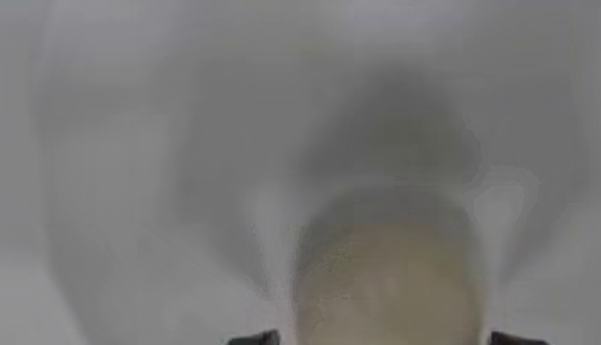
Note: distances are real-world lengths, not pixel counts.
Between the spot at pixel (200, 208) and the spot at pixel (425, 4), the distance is 13.5 cm.
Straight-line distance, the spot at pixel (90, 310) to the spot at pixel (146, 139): 8.0 cm.
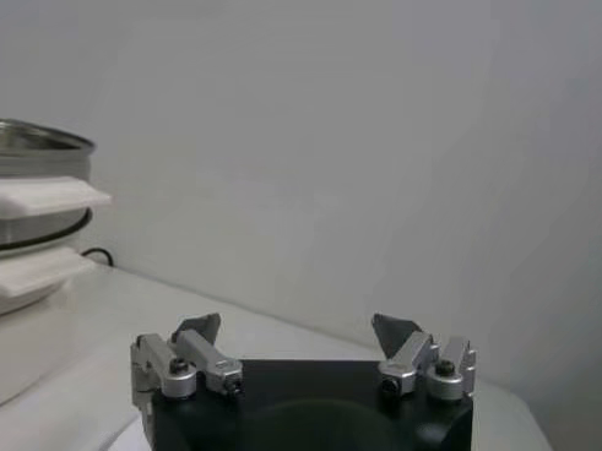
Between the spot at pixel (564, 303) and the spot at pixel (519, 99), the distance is 25.6 cm.
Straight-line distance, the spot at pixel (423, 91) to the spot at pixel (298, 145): 17.0 cm.
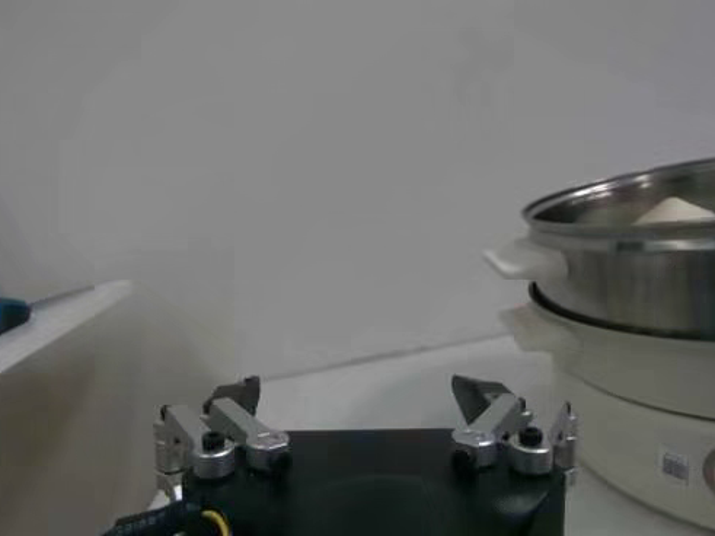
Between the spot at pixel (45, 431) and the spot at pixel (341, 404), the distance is 53.6 cm.
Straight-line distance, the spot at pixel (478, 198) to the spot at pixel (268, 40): 36.7 cm.
